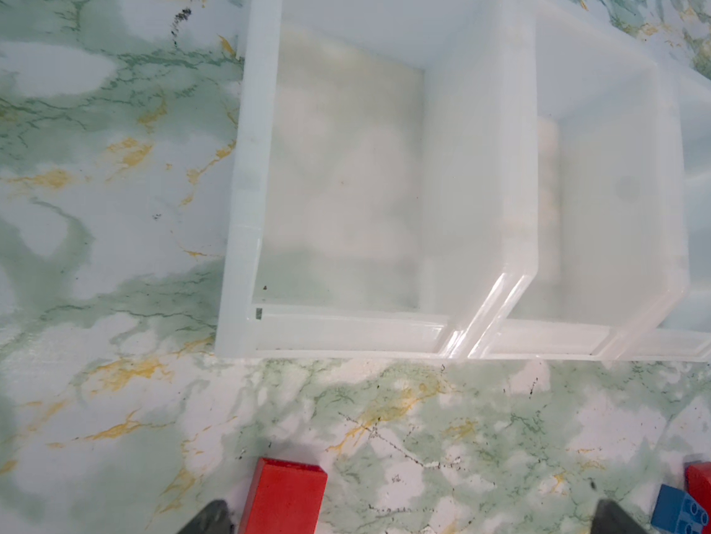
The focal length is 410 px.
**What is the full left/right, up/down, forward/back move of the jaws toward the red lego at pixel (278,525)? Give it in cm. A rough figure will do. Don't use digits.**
left: six centimetres, down: nine centimetres and forward: six centimetres

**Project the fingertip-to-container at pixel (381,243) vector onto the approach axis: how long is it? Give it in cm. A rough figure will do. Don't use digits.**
sixteen centimetres

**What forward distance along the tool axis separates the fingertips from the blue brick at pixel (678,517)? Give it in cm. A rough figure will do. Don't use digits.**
fifteen centimetres

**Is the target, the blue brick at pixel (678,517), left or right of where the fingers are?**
right

